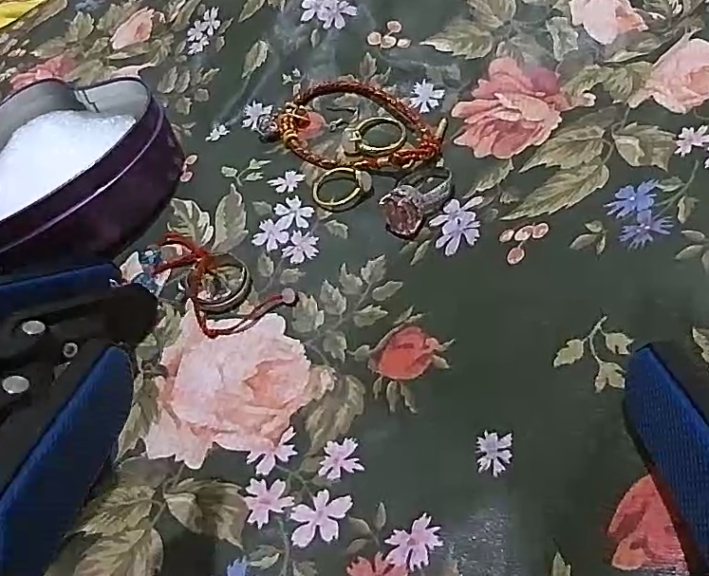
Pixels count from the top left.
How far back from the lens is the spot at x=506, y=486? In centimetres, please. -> 12.4 centimetres
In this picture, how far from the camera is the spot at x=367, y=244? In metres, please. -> 0.200 metres
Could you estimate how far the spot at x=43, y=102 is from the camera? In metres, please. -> 0.244 metres
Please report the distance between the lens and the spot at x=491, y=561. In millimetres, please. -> 115 millimetres
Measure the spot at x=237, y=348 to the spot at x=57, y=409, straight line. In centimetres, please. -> 9.6 centimetres
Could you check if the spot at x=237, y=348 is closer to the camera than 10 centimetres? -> No
